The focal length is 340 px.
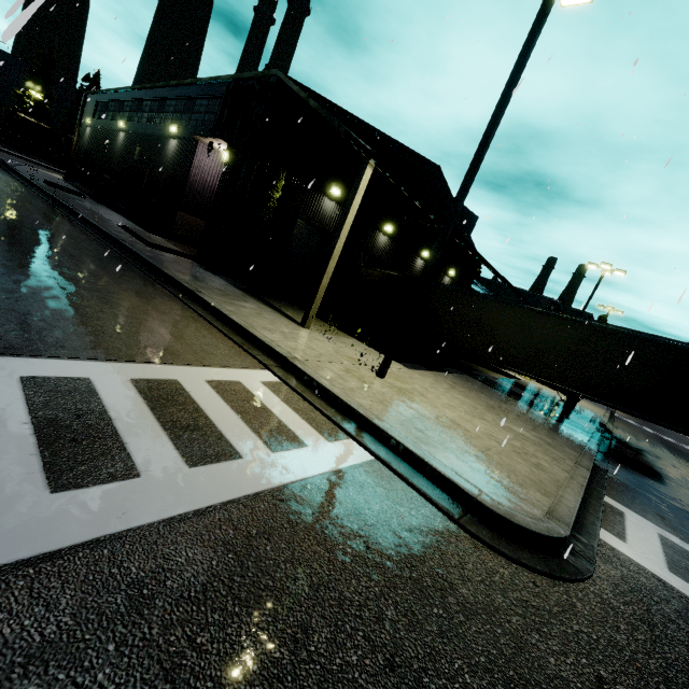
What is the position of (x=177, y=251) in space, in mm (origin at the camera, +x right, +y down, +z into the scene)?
(-7152, -3979, 14719)

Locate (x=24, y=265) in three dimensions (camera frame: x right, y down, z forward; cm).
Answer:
(-645, -159, 694)

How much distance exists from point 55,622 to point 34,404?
2.29m

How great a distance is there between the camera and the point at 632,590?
176 inches

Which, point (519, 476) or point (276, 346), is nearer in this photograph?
point (519, 476)

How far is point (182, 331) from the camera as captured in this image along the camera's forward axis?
698cm

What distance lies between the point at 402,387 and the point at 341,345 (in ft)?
8.87

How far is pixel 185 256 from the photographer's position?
49.4ft

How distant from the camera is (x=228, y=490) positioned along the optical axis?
3.31 metres

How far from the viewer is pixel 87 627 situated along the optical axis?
6.25ft

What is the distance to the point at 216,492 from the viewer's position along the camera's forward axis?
3.22 m

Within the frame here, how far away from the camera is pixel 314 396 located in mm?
6285

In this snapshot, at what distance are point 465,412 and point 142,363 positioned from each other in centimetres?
726

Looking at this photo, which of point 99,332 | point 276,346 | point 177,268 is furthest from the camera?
point 177,268

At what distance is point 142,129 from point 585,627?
28122 millimetres

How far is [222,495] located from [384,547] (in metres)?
1.67

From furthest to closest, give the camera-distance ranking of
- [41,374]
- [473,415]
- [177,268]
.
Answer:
[177,268]
[473,415]
[41,374]

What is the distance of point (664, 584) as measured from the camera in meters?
4.99

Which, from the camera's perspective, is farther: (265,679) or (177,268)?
(177,268)

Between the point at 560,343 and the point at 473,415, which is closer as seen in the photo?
the point at 473,415

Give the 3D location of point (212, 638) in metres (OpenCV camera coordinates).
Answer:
(-0.80, 1.78, 2.09)

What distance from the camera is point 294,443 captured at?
15.1 feet

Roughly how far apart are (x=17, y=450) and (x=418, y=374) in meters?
9.78
